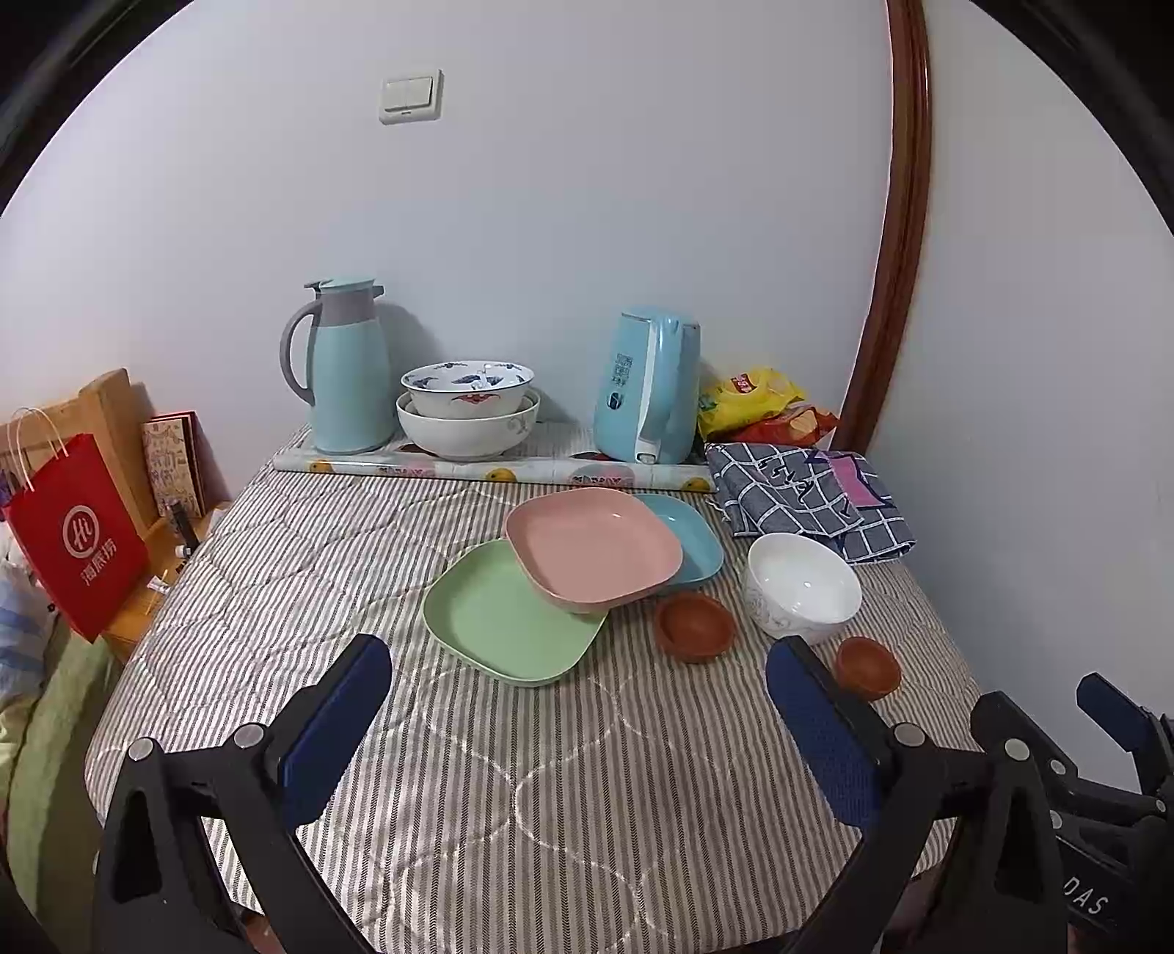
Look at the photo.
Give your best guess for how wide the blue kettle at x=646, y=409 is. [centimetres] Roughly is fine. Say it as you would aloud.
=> thirteen centimetres
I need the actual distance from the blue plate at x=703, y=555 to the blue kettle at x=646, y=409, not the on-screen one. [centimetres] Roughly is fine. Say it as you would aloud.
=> twenty centimetres
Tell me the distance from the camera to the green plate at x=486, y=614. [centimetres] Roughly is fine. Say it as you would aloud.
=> thirty-eight centimetres
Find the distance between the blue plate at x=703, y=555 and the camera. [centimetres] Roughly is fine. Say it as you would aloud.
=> forty-six centimetres
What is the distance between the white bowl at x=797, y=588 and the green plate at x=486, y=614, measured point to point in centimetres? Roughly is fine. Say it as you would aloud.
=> thirty-one centimetres
